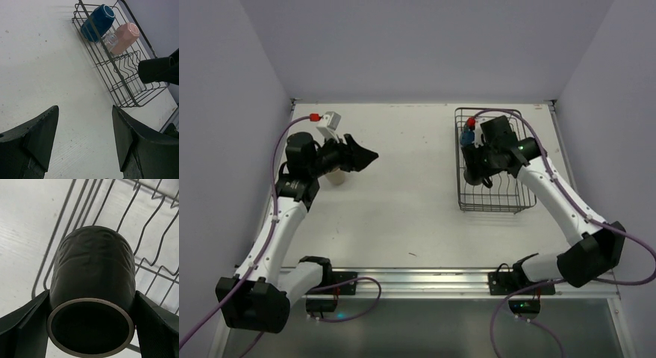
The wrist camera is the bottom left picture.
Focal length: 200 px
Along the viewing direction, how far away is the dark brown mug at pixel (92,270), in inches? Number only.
4.7
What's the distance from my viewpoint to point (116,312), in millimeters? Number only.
111
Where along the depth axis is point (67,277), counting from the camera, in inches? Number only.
4.8
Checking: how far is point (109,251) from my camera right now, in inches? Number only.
5.3
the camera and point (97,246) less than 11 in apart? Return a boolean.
True
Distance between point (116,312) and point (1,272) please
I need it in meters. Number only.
0.289
